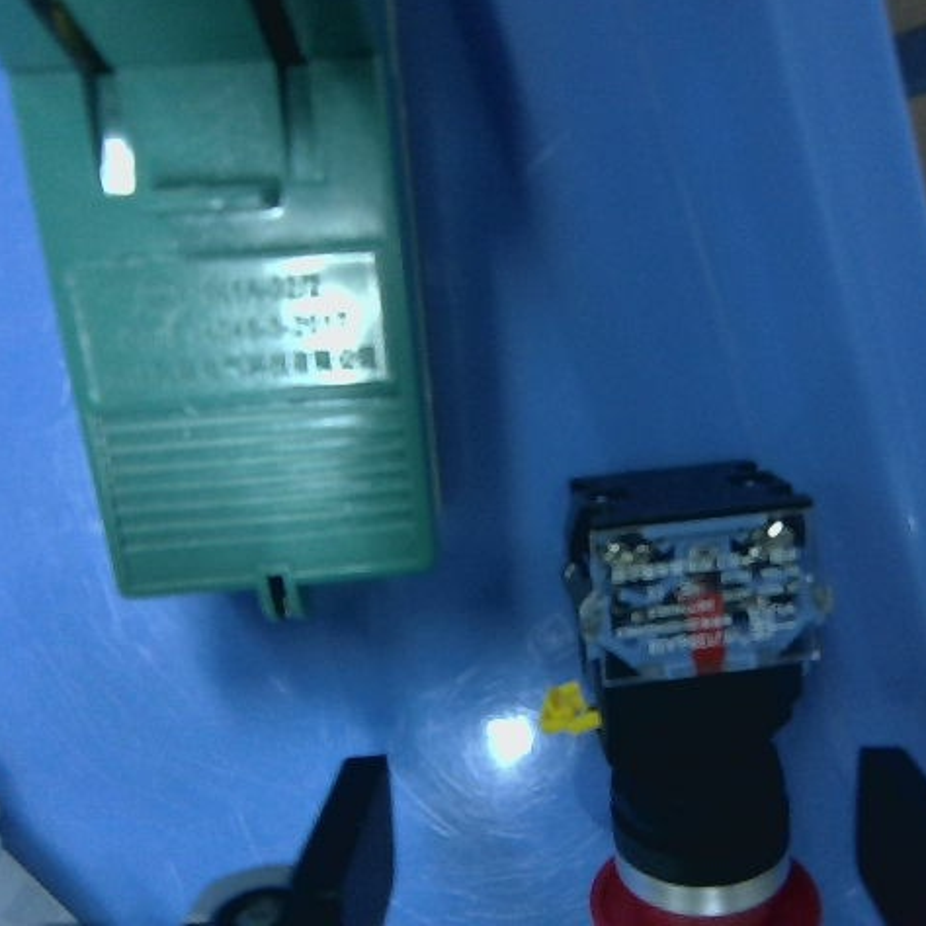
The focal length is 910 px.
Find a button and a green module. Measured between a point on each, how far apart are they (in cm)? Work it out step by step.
Button: at (702, 633), depth ~ 13.4 cm
Green module: at (241, 379), depth ~ 11.5 cm
Offset in the image plane ~ 7.1 cm
Depth offset = 13.4 - 11.5 = 1.9 cm
Straight-line distance = sqrt(offset in the image plane**2 + depth offset**2) = sqrt(7.1**2 + 1.9**2) = 7.3 cm
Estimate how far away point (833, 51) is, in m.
0.115
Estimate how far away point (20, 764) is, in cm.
15.7
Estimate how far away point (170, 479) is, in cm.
11.8
